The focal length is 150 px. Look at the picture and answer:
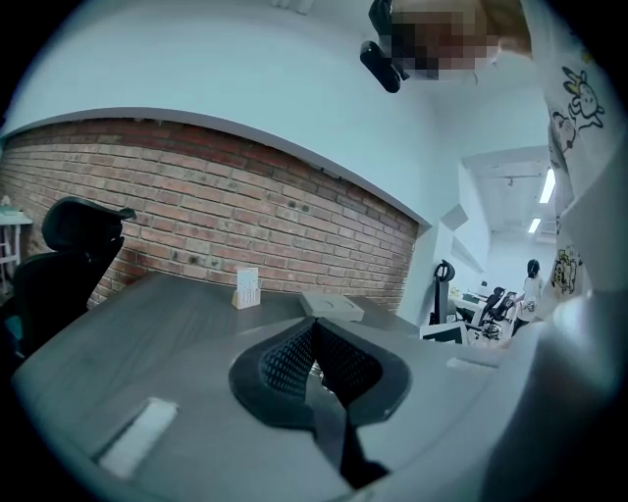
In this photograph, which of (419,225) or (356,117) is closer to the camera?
(356,117)

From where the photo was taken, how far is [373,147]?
27.40 inches

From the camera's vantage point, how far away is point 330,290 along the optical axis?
85.1cm

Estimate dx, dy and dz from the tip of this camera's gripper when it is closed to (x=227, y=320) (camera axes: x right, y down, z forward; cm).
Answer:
(-27.5, 16.4, 27.0)

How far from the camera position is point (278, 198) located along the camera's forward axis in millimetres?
664

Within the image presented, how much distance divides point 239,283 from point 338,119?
85.7 centimetres

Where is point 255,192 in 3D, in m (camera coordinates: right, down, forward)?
(-0.273, -0.251, 0.619)

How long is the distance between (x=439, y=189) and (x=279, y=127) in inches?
52.52

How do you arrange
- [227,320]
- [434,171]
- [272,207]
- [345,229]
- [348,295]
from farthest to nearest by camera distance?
[434,171] > [348,295] > [345,229] > [272,207] > [227,320]

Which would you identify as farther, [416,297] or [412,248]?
[412,248]

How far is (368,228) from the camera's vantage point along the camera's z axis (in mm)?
914

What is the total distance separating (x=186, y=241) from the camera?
52.0cm

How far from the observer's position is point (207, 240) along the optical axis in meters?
0.559

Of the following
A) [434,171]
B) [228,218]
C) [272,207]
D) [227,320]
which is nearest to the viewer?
[227,320]

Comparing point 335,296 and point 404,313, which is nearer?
point 335,296

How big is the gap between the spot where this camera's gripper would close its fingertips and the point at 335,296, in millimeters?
626

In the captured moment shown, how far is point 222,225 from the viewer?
1.897 ft

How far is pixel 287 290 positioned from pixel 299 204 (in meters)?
0.444

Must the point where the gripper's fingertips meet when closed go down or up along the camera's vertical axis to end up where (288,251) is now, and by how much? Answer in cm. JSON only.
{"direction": "up", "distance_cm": 3.6}

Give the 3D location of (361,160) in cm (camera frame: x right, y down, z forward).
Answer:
(23.1, -44.8, 67.2)

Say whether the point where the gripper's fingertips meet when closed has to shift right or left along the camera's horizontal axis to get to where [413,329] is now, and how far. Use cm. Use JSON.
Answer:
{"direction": "right", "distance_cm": 45.5}

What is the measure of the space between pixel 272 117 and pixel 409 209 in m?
0.956

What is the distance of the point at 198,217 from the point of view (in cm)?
53.1

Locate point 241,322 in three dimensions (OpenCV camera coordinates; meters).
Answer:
(-0.227, 0.227, 0.397)

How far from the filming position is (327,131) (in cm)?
57.7

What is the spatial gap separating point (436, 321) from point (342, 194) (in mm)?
1068

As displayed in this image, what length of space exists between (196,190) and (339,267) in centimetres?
81.6
